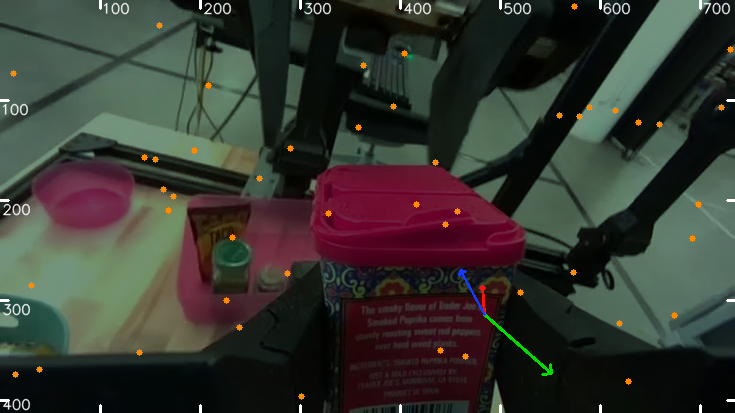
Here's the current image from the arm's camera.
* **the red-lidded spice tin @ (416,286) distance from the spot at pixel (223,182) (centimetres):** 65.9
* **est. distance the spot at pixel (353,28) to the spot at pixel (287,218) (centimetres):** 47.0
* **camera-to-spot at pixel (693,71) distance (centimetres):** 340.7
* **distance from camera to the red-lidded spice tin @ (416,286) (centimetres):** 7.5
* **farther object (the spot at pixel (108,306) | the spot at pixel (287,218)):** spot at pixel (287,218)
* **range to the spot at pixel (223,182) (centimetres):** 67.0
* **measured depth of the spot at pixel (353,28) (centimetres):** 18.0
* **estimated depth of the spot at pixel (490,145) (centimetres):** 333.9
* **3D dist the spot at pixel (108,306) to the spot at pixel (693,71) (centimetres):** 465.1
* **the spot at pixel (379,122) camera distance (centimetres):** 105.7
